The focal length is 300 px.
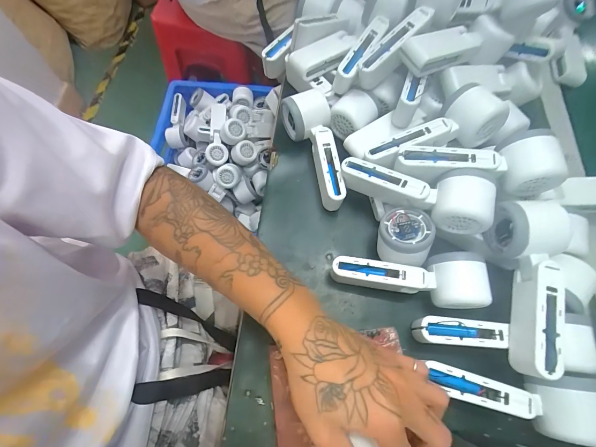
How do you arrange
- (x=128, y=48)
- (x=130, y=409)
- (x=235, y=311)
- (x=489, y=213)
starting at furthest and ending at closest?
(x=128, y=48) > (x=235, y=311) > (x=130, y=409) > (x=489, y=213)

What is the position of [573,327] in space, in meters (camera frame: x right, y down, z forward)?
(0.265, 0.100, 0.287)

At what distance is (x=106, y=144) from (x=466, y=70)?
42.8 centimetres

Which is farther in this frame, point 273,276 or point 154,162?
point 154,162

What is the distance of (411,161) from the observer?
1.064 feet

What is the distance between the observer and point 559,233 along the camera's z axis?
0.288 m

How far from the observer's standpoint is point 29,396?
0.825 feet

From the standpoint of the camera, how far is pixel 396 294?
1.145 ft

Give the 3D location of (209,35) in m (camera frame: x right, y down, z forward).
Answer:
(-0.280, -0.597, 0.944)

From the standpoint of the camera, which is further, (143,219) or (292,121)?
(292,121)

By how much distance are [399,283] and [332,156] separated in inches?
6.91

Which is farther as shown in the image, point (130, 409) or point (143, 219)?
point (130, 409)

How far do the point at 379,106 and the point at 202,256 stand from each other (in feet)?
0.996

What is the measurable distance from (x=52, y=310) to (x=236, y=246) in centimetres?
16.0

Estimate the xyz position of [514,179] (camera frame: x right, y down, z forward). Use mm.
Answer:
(228, -46, 312)

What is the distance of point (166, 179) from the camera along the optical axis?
295mm

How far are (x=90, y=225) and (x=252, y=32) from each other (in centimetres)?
83.4

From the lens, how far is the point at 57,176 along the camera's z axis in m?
0.228

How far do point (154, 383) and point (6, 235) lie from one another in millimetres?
267

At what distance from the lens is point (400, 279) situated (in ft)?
1.035

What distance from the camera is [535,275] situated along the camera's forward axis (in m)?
0.283

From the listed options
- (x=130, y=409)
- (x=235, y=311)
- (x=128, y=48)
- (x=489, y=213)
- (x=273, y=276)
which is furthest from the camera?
(x=128, y=48)

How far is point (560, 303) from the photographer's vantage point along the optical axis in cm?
26.9
